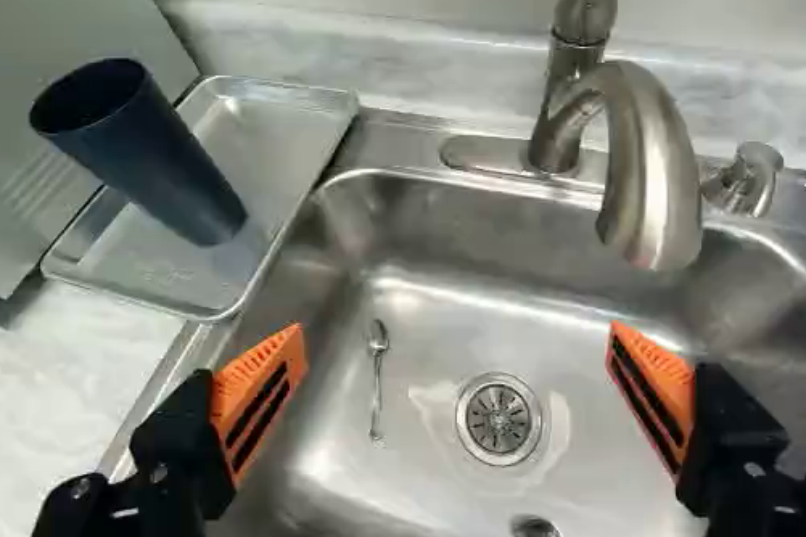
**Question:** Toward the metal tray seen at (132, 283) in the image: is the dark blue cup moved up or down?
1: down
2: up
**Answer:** 1

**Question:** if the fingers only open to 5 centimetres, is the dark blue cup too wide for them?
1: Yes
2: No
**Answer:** 1

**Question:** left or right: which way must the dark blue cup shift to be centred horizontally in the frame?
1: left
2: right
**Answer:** 2

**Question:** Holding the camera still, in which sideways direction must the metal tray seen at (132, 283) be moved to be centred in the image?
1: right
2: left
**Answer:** 1

